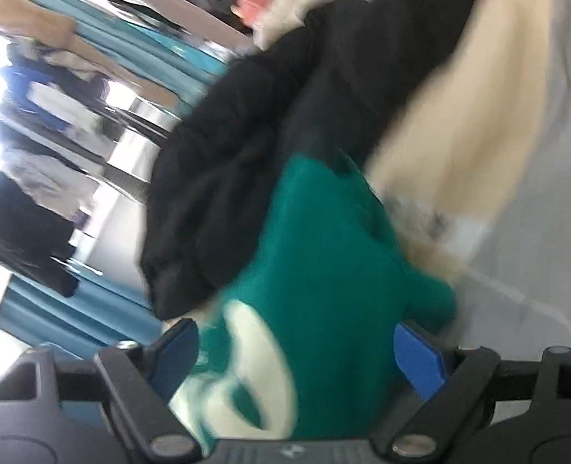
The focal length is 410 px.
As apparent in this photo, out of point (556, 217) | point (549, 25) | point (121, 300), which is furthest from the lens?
point (121, 300)

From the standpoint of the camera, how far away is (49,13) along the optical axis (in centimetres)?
132.7

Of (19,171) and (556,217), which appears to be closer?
(556,217)

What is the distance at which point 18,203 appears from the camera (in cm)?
140.5

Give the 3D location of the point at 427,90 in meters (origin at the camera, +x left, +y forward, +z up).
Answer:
(-0.158, 0.423, 0.159)

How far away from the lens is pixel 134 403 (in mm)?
69

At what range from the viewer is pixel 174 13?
151.3 cm

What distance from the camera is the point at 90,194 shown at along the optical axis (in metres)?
1.79

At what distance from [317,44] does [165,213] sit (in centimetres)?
39.7

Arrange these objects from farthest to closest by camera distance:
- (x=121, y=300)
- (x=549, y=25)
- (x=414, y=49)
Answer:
1. (x=121, y=300)
2. (x=414, y=49)
3. (x=549, y=25)

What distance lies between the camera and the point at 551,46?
27.7 centimetres

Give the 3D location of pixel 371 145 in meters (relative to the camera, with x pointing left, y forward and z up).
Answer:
(-0.100, 0.466, 0.101)

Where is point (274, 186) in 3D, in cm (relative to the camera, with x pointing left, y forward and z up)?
(1.4, 54.0, 6.0)

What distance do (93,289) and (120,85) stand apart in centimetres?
135.4

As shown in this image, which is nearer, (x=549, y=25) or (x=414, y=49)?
(x=549, y=25)

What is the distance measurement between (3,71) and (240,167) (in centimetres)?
139.5

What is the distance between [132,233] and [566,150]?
8.540ft

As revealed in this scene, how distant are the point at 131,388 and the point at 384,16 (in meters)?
0.49

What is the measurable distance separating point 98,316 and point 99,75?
1467mm

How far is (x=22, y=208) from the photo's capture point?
1415mm

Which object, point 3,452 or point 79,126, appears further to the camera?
point 79,126

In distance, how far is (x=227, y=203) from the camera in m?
0.54

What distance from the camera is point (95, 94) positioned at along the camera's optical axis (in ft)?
4.46
